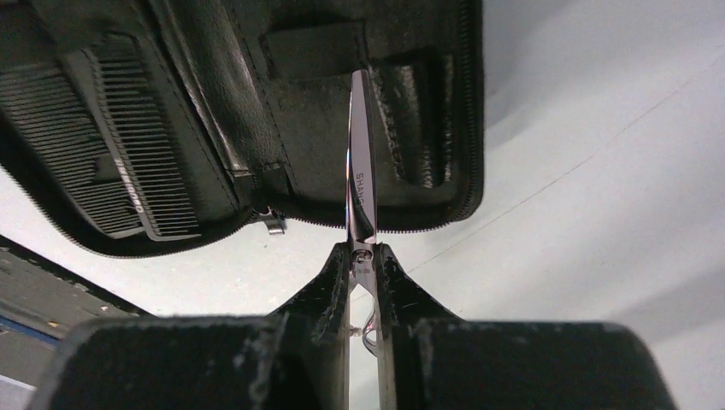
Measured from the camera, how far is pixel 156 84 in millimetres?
152

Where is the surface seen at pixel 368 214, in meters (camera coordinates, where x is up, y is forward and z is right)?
(-0.003, 0.127, 0.001)

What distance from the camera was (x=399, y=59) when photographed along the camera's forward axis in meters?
0.147

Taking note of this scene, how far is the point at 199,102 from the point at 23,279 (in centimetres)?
17.2

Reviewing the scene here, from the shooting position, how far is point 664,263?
10.28 inches

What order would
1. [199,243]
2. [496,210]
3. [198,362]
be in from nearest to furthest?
[198,362] → [199,243] → [496,210]

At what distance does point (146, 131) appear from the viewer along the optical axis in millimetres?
162

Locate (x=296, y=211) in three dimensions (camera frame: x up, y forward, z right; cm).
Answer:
(-0.2, 19.2, -3.6)

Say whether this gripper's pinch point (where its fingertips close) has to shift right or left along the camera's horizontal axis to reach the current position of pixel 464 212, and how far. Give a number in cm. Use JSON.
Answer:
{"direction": "right", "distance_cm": 5.3}

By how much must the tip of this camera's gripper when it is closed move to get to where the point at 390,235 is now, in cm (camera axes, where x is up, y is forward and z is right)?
(0.0, 7.4, 1.6)

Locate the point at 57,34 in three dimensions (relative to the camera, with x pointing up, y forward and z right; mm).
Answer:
(65, 137, -115)

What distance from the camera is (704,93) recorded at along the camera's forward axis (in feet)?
0.610

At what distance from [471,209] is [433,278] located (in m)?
0.073

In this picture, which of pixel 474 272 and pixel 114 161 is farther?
pixel 474 272

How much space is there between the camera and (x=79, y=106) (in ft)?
0.499

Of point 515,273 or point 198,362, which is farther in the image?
point 515,273

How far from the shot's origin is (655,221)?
0.236 m

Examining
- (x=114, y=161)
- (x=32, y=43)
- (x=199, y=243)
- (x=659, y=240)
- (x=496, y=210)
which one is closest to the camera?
(x=32, y=43)

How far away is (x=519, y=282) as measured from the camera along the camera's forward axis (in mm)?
260

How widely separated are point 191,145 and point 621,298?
1.035 feet

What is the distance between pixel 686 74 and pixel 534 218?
10.1cm

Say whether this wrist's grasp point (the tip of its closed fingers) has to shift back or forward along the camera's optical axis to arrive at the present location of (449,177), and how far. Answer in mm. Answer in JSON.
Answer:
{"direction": "forward", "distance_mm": 31}

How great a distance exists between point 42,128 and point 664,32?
0.280 metres

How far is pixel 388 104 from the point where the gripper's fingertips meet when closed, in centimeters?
6.2

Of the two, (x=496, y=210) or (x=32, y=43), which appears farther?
(x=496, y=210)

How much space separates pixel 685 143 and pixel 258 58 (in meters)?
0.230

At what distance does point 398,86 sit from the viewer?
15.0 centimetres
